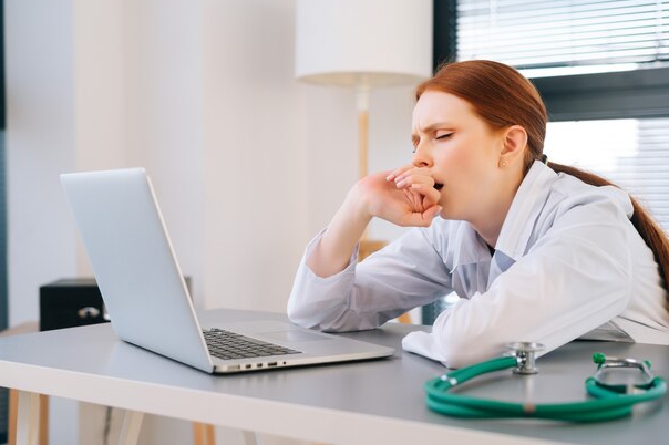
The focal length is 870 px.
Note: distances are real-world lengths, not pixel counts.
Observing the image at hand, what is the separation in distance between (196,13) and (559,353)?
1906mm

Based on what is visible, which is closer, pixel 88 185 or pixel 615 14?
pixel 88 185

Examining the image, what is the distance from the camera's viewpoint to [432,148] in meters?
1.30

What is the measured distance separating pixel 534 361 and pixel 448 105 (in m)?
0.51

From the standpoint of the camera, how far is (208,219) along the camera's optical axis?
2.72 m

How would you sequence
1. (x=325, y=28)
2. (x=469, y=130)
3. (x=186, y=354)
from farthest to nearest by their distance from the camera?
(x=325, y=28)
(x=469, y=130)
(x=186, y=354)

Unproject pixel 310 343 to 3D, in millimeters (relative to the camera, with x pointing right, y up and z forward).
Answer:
(-31, -157, 1125)

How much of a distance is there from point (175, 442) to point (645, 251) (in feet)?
5.94

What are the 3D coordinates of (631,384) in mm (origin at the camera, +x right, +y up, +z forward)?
(267, -146, 780)

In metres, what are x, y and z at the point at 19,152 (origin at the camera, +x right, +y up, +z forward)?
(-0.98, 0.22, 2.71)

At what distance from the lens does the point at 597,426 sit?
0.71 m

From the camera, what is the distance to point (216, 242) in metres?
2.75

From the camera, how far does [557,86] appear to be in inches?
107

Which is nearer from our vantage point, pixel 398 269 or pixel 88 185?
pixel 88 185

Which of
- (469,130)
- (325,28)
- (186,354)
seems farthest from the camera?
(325,28)

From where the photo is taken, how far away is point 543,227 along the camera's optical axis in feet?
4.15

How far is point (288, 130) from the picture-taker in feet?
9.94

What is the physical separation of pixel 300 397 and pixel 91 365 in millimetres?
311

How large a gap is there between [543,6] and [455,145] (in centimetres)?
164

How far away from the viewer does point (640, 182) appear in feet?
8.56

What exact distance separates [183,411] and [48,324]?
1.61 meters

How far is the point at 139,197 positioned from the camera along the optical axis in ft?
3.05

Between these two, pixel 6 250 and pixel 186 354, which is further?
pixel 6 250
